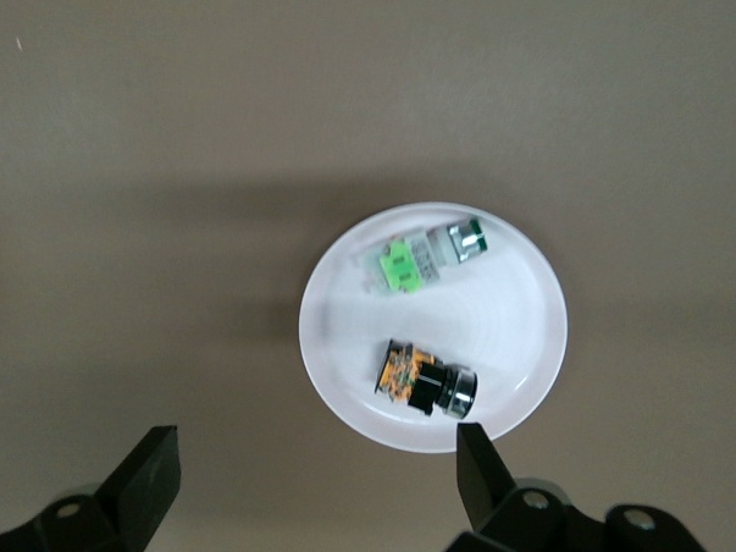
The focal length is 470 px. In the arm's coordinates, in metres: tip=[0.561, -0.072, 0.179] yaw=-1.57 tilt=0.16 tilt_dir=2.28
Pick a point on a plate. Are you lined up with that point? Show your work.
Plate: at (493, 316)
Spot straight below the gripper: (362, 287)
Gap right in the picture: about 0.094 m
Gap up in the picture: about -0.020 m
Picture right, in the arm's axes = (cos(yaw), sin(yaw)) = (cos(-1.57), sin(-1.57)) = (0.001, -1.000)
Picture up, in the arm's axes = (-sin(yaw), cos(yaw)) = (1.000, 0.001)
Move = gap right * picture right + gap up * picture up = 0.094 * (0.001, -1.000) + (-0.020) * (1.000, 0.001) = (-0.020, -0.094) m
New position = tip + move = (0.561, -0.072) + (-0.020, -0.094) = (0.541, -0.166) m
Distance to move = sqrt((-0.020)^2 + (-0.094)^2) = 0.096 m
Lined up (within 0.02 m)? 0.096 >= 0.02, so no
